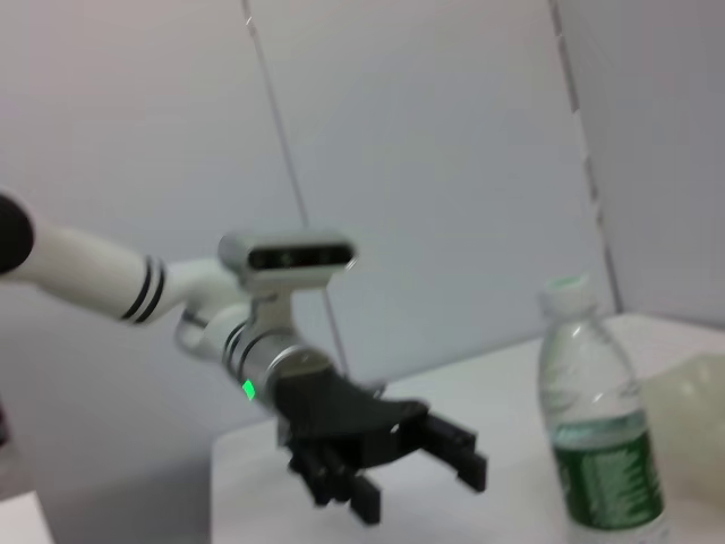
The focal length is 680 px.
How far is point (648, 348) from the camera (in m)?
0.800
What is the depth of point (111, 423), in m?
0.834
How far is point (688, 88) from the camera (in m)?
0.746
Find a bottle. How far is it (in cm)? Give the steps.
Position in the image: (593, 407)
Opposite edges: (546, 426), (642, 405)
Size in the image = sqrt((642 - 546)^2 + (426 - 405)^2) = 98 px
Real size ≈ 5.6 cm
Distance = focal length * real size / size in the image = 680 * 5.6 / 98 = 38.9 cm
